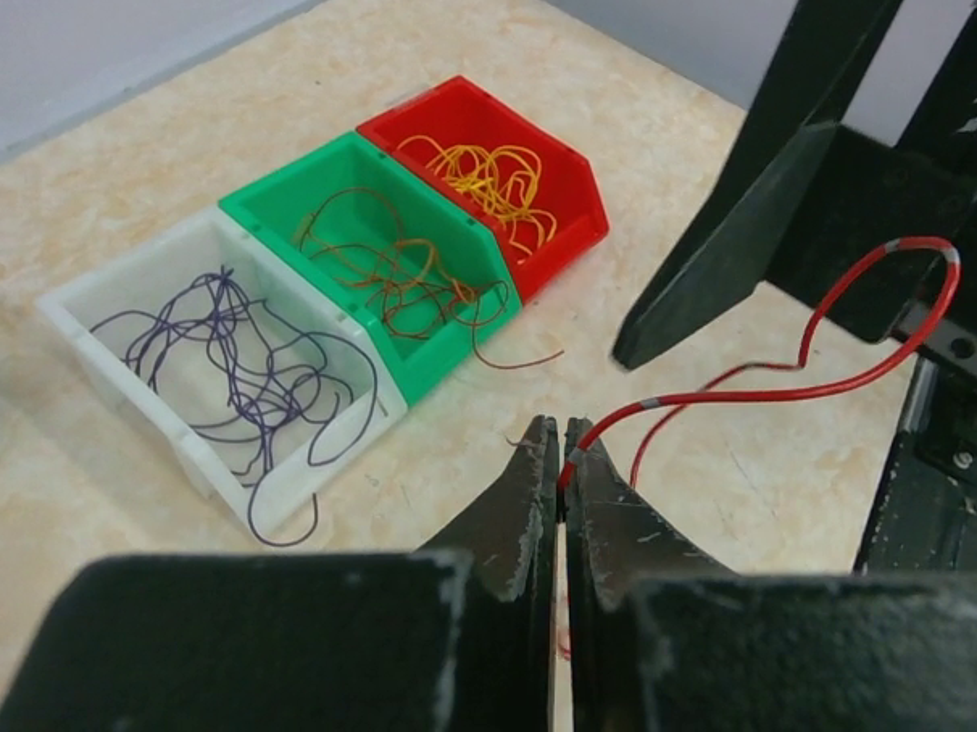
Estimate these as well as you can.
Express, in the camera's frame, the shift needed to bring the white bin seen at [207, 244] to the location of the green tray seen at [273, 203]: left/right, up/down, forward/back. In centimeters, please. right by 3.0 cm / up by 3.3 cm / forward by 3.2 cm
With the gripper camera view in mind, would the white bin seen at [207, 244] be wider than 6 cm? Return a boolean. true
